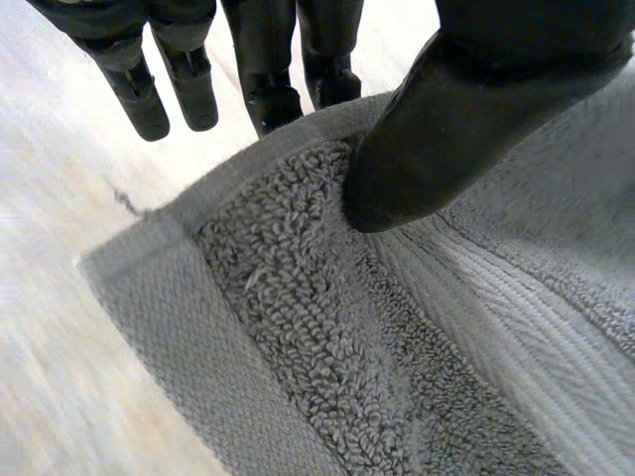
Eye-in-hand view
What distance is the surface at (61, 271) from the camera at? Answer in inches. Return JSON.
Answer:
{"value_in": 20.7}
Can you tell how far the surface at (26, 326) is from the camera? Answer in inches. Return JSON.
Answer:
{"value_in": 19.6}
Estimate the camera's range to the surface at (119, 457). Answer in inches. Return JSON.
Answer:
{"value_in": 18.4}
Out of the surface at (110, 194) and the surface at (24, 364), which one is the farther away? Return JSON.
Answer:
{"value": "surface at (110, 194)"}
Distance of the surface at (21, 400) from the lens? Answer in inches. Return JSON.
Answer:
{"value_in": 18.6}
